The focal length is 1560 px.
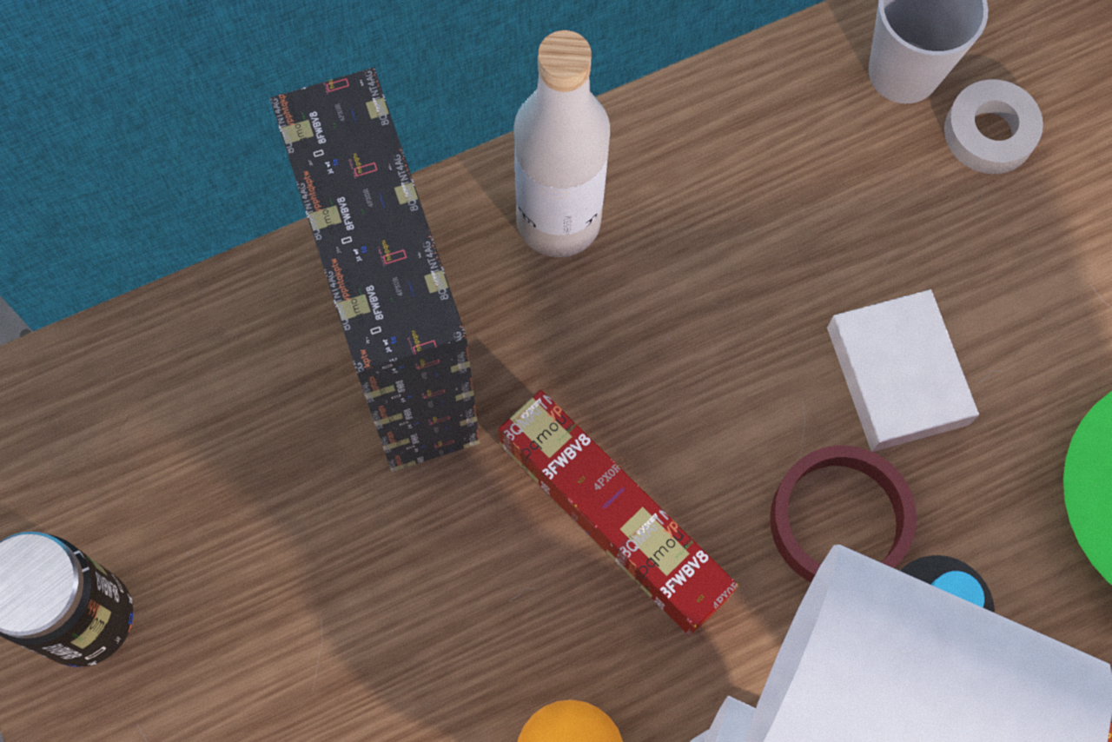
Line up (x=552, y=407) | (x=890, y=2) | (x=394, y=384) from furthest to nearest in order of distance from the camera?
(x=890, y=2), (x=552, y=407), (x=394, y=384)

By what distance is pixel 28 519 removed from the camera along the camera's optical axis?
1.031 m

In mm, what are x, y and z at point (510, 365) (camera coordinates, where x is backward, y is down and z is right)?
(-1068, -4, -31)

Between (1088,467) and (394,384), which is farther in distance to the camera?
(1088,467)

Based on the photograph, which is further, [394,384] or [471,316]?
[471,316]

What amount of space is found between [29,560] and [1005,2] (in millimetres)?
790

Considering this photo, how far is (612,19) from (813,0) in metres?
0.337

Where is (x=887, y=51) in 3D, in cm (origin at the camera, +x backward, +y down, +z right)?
(-107.4, -22.0, 22.8)

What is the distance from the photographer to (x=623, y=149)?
1.120 metres

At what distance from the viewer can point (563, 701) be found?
0.960m

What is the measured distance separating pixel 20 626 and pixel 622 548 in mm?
362

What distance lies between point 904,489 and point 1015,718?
17.87 inches

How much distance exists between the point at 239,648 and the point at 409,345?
283 millimetres

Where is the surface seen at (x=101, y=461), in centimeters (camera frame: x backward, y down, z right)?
(-104.3, 6.1, -30.4)

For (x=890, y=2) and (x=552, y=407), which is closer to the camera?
(x=552, y=407)

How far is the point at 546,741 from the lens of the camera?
933 mm

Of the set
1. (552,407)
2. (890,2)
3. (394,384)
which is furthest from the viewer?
(890,2)

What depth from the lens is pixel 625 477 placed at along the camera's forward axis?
1002mm

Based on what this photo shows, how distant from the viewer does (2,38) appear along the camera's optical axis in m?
1.343

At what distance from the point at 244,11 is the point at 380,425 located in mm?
672

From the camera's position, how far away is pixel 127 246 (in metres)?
1.778

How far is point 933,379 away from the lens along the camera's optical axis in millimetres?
1041

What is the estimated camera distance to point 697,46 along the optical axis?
6.472 feet
